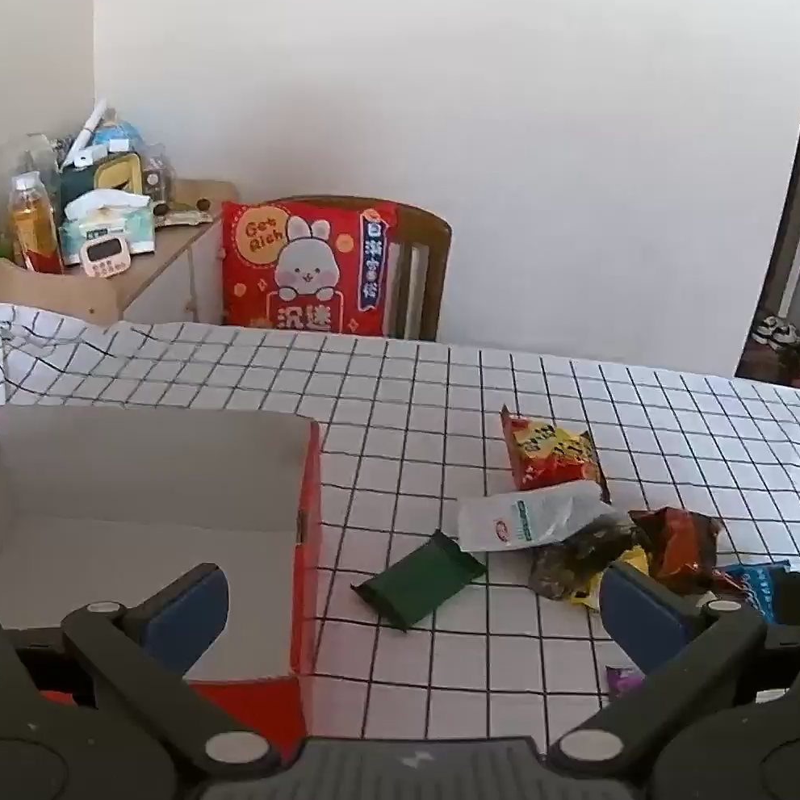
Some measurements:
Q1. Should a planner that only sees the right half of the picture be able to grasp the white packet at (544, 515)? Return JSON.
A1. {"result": "yes"}

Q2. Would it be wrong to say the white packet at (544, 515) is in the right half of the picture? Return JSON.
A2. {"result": "no"}

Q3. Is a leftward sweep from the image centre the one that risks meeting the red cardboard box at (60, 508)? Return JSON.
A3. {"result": "yes"}

